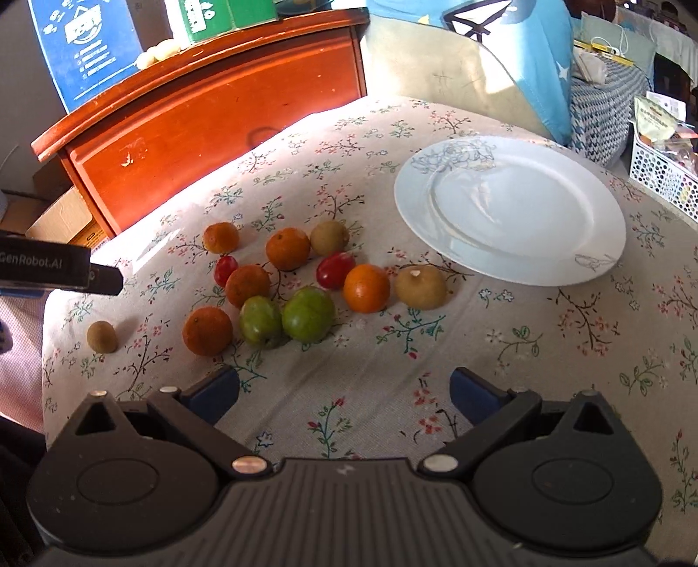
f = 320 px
Say the depth of the point at <506, 75>. Report lengths in m. Answer in a sentence.
In camera coordinates, the point at <506, 75> has a depth of 0.288 metres.
What's the camera's distance to the point at <431, 380> (m)? Answer in a sentence.
In camera coordinates, the point at <431, 380> has a depth of 0.165 metres.
From the camera's point of view, is the point at <275, 181> or the point at <481, 246> farther away? Answer in a sentence.
Between the point at <275, 181> and the point at <481, 246>, the one that lies farther from the camera is the point at <275, 181>.
which is nearer, the point at <100, 302> or the point at <236, 417>
Answer in a sentence.
Between the point at <100, 302> and the point at <236, 417>, the one closer to the camera is the point at <236, 417>.
Along the viewing direction, how far away is the point at <321, 336> (m)? Answer in a sentence.
The point at <321, 336> lies at roughly 0.188 metres from the camera.
Taking depth into account, what's the distance between the point at <100, 302> and the point at <431, 380> (m)? Answer in a sentence.
The distance separating the point at <100, 302> and the point at <431, 380> is roughly 0.308 metres.
If you measured straight from the point at <481, 246> to the point at <236, 417> with a ruler, what would you get (m)? Answer in a sentence.
The straight-line distance between the point at <481, 246> and the point at <236, 417> is 0.195 metres.
